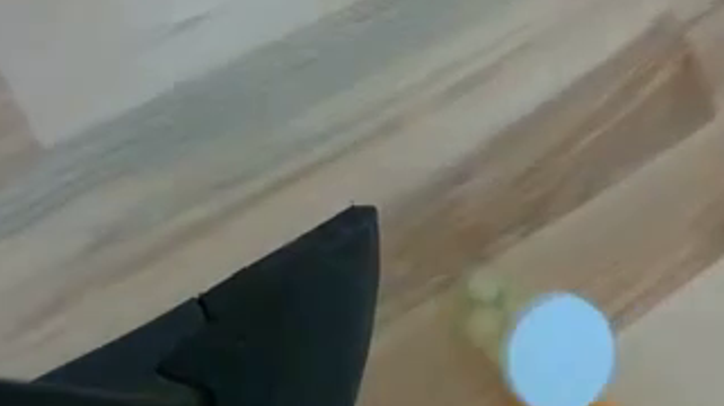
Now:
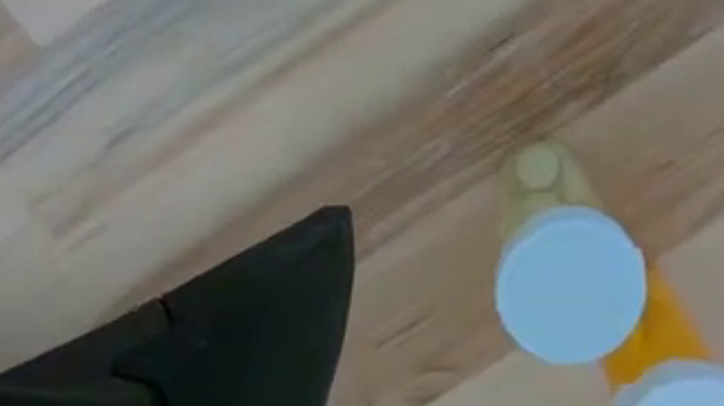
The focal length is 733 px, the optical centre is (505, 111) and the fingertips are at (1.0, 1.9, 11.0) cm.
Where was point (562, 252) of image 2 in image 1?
[557, 324]
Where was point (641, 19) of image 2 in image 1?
[566, 169]
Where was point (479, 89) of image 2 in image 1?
[440, 215]
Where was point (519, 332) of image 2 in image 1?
[524, 390]
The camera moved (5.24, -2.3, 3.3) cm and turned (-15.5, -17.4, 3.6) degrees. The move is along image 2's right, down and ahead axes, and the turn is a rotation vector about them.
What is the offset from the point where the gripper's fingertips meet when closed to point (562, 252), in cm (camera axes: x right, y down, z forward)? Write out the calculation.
Same point in image 1: (557, 324)
Lens distortion: small
Corrected for the turn = (557, 324) rotated by (15.5, 17.4, -3.6) degrees = (795, 115)
Shift in x = 795 − 562 = 233 px
Pixels from centre = 795 − 505 = 290 px
Depth = (focal length × move right − pixels from centre × move ahead) ÷ shift = (733 × 5.24 − 290 × 3.3) ÷ 233 = (3840.92 − 957) ÷ 233 = 2883.92 ÷ 233 = 12.4 cm
Right of the camera = (x − centre x) × depth ÷ focal length = (562 − 505) × 12.4 ÷ 733 = 1.0 cm
Down from the camera = (y − centre y) × depth ÷ focal length = (252 − 111) × 12.4 ÷ 733 = 2.4 cm
Offset = (right, down, depth) − fingertips = (1.0, 2.4, 12.4) − (1.0, 1.9, 11.0) = (0.0, 0.5, 1.4) cm
Would closing now pinch that exact spot? maybe
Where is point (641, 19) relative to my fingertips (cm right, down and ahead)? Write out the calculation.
Same point in image 1: (566, 169)
Lens distortion: small
Corrected for the turn = (566, 169) rotated by (15.5, 17.4, -3.6) degrees = (805, -48)
Shift in x = 805 − 641 = 164 px
Pixels from centre = 805 − 505 = 300 px
Depth = (focal length × move right − pixels from centre × move ahead) ÷ shift = (733 × 5.24 − 300 × 3.3) ÷ 164 = (3840.92 − 990) ÷ 164 = 2850.92 ÷ 164 = 17.4 cm
Right of the camera = (x − centre x) × depth ÷ focal length = (641 − 505) × 17.4 ÷ 733 = 3.2 cm
Down from the camera = (y − centre y) × depth ÷ focal length = (19 − 111) × 17.4 ÷ 733 = -2.2 cm
Offset = (right, down, depth) − fingertips = (3.2, -2.2, 17.4) − (1.0, 1.9, 11.0) = (2.2, -4.1, 6.4) cm
Would closing now pinch that exact spot? no
